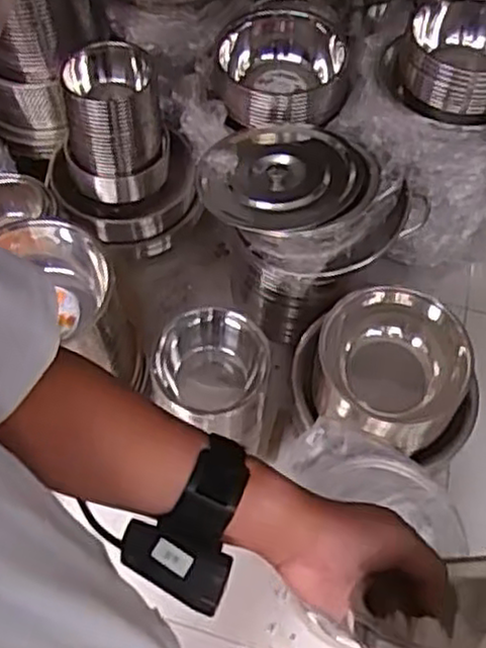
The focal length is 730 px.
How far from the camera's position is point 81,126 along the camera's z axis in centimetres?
141.6

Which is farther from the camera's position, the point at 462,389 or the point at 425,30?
the point at 425,30

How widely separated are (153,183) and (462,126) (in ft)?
2.327

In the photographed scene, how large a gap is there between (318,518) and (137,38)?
139.1 cm

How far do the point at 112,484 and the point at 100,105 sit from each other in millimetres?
1067

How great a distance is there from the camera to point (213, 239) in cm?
167.5

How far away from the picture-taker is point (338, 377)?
120.5 cm

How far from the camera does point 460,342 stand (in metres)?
1.135

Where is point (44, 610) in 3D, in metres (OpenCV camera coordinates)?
(-0.085, 0.121, 0.332)

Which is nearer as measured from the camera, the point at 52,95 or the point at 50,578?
the point at 50,578

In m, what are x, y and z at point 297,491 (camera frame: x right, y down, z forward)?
(0.035, 0.108, 0.496)

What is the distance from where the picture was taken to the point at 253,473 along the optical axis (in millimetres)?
495

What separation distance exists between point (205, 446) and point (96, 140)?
1.078 metres

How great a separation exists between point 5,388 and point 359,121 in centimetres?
108.1

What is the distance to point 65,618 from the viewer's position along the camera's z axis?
346 millimetres

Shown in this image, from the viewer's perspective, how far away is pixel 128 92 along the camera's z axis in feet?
4.598

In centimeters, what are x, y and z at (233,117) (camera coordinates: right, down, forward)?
(-1.8, -40.6, 139.8)

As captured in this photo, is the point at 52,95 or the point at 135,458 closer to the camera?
the point at 135,458

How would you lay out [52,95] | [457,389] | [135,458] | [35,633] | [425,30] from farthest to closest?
[52,95] → [425,30] → [457,389] → [135,458] → [35,633]

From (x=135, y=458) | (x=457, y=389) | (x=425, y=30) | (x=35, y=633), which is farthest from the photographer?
(x=425, y=30)

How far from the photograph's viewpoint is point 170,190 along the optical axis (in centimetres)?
152.4

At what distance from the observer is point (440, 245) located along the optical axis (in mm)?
1542

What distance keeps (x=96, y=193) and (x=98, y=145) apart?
0.113 meters
